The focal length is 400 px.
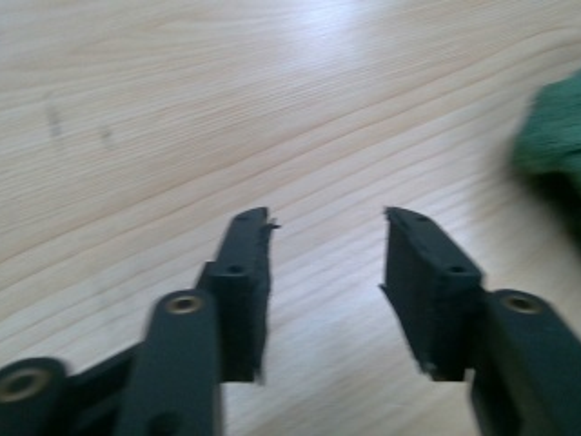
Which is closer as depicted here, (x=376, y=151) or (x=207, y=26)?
(x=376, y=151)

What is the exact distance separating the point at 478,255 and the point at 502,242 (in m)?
0.013

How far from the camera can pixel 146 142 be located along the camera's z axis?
18.4 cm

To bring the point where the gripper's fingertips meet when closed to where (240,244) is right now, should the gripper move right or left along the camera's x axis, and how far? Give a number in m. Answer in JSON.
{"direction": "left", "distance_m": 0.020}

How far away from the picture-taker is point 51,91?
19.6 centimetres

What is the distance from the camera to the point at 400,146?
190 millimetres

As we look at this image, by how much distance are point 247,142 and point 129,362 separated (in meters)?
0.134

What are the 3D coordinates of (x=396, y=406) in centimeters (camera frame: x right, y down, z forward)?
(3.7, 6.5, 13.5)

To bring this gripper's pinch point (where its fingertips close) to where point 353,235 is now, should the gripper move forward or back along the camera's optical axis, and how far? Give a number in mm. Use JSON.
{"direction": "forward", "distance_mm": 52}

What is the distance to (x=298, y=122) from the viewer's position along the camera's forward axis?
19.4 centimetres

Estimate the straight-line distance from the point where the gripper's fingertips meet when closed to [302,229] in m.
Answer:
0.053

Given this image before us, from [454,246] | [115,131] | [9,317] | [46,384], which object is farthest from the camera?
[115,131]

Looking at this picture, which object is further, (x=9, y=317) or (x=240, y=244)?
(x=9, y=317)

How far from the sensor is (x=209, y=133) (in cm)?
18.8

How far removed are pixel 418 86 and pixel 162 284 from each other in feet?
0.532

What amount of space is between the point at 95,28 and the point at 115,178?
0.347 ft

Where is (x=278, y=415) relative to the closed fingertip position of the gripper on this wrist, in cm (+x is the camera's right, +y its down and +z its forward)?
(-1.3, 5.9, 1.9)

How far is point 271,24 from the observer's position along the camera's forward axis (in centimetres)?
22.8

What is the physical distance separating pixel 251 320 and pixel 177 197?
0.353ft

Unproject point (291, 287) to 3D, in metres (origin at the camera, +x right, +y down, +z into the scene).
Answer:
(0.000, 0.027, 0.154)

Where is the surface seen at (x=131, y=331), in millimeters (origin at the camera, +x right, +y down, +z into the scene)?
(-58, 41, 143)

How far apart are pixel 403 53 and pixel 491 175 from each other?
3.42 inches

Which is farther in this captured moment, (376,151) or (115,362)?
(376,151)

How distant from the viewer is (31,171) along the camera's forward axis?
0.174m

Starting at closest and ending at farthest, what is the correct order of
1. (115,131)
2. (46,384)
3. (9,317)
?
1. (46,384)
2. (9,317)
3. (115,131)

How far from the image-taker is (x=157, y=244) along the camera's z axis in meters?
0.160

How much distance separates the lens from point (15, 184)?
0.170 m
